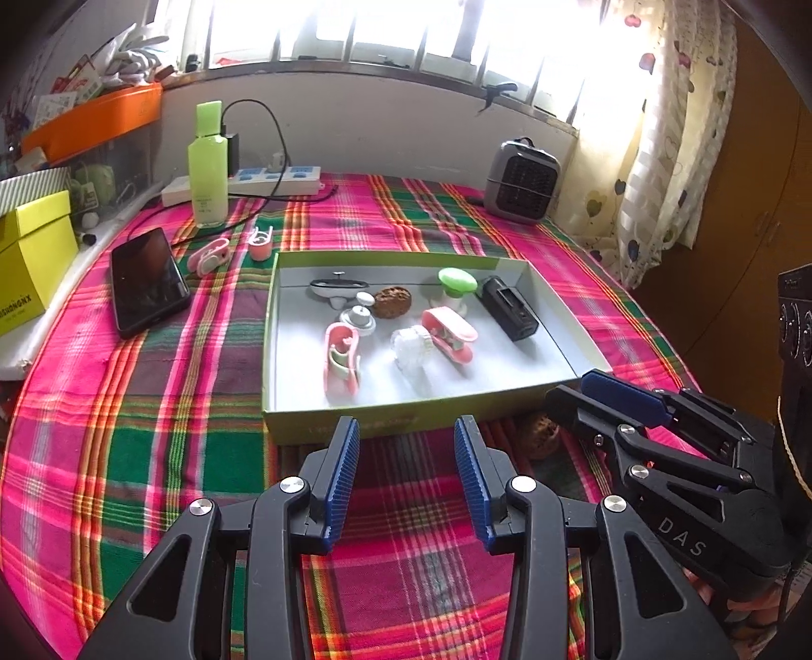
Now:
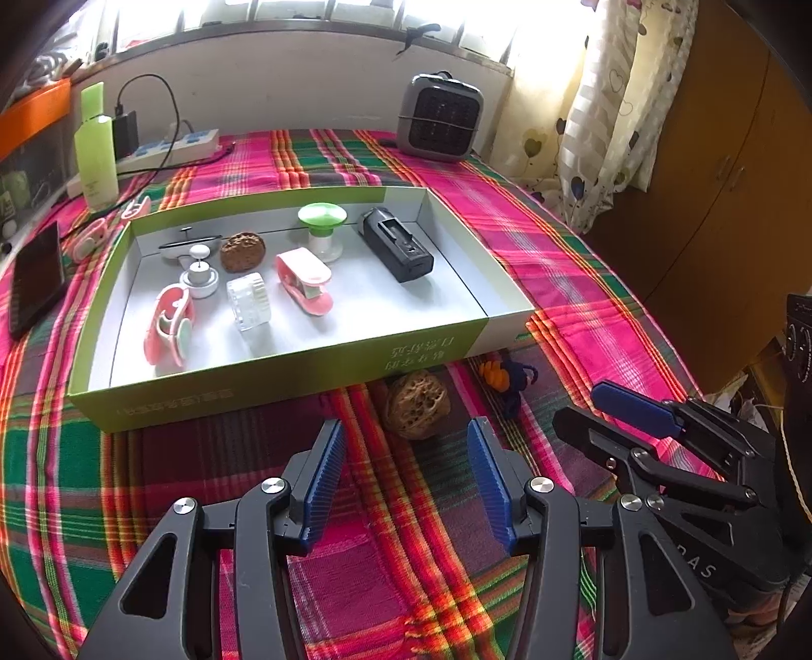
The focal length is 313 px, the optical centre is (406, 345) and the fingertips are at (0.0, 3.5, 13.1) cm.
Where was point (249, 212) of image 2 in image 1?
[390, 265]
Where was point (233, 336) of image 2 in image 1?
[395, 374]
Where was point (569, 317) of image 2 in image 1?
[628, 375]
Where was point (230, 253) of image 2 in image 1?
[386, 302]
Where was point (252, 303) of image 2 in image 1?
[422, 352]
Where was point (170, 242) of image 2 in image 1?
[317, 280]
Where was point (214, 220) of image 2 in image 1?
[360, 267]
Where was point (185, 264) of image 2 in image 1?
[337, 304]
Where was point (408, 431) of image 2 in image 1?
[536, 453]
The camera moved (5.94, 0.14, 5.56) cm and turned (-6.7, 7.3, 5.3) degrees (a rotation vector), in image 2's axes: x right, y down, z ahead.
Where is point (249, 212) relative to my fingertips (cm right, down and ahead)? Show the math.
In image 1: (390, 265)
Lens distortion: too large to triangulate
Depth by eye ≈ 18.9 cm
Right of the camera ≈ -11.2 cm
Down from the camera ≈ -9.5 cm
Offset = (right, down, depth) − fingertips = (-11.2, -9.5, 18.9) − (0.0, 3.5, 13.1) = (-11.2, -13.0, 5.8) cm
Between the fingers? no
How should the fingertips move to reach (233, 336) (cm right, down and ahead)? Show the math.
In image 1: (395, 374)
Lens distortion: too large to triangulate
Depth by eye ≈ 15.0 cm
Right of the camera ≈ -9.3 cm
Down from the camera ≈ -0.5 cm
Offset = (right, down, depth) − fingertips = (-9.3, -0.5, 15.0) − (0.0, 3.5, 13.1) = (-9.3, -4.0, 1.9) cm
Between the fingers? no
